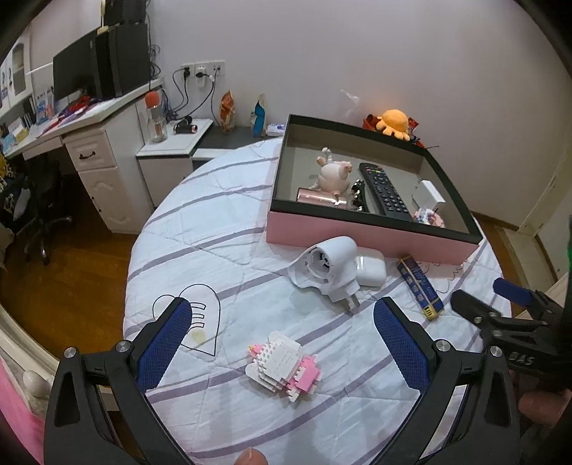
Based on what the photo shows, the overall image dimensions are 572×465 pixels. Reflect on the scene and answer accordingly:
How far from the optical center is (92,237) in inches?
40.22

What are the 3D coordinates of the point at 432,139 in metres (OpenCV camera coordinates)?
(0.971, -0.612, 1.064)

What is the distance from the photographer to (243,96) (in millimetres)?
992

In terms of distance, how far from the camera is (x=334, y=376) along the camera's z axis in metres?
0.152

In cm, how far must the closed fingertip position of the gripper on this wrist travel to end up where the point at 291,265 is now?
7.9

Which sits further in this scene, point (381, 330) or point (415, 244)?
point (415, 244)

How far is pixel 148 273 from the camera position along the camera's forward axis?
0.192 meters

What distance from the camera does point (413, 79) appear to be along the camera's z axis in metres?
0.809

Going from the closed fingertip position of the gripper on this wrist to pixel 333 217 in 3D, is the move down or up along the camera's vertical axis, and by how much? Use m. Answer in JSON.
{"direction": "up", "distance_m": 0.052}

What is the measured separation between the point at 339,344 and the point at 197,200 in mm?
229

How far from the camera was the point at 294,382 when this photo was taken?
0.134 meters

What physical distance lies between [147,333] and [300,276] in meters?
0.158

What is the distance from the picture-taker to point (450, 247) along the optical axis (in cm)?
21.6

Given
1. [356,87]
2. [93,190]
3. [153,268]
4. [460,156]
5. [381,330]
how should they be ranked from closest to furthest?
1. [381,330]
2. [153,268]
3. [93,190]
4. [356,87]
5. [460,156]

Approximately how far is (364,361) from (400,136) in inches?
41.99

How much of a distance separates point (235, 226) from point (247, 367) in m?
0.152

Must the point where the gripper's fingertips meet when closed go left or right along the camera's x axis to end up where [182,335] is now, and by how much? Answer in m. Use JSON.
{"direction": "left", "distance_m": 0.048}

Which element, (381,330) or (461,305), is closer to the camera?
(381,330)

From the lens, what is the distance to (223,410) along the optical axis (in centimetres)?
12.5

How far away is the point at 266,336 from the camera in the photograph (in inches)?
6.72

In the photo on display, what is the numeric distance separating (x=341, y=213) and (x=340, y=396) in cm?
16.4

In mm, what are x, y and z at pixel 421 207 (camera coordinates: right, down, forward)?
(223, -44, 296)

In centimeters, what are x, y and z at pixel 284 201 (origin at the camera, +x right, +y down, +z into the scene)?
(0.3, -3.1, 19.8)

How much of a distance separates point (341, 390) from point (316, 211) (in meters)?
0.160

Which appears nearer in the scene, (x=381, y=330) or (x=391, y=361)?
(x=381, y=330)

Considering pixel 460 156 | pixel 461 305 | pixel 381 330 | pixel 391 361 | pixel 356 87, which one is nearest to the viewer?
pixel 381 330

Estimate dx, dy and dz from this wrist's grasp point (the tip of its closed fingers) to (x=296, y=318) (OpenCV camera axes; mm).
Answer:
(14, 38, 53)
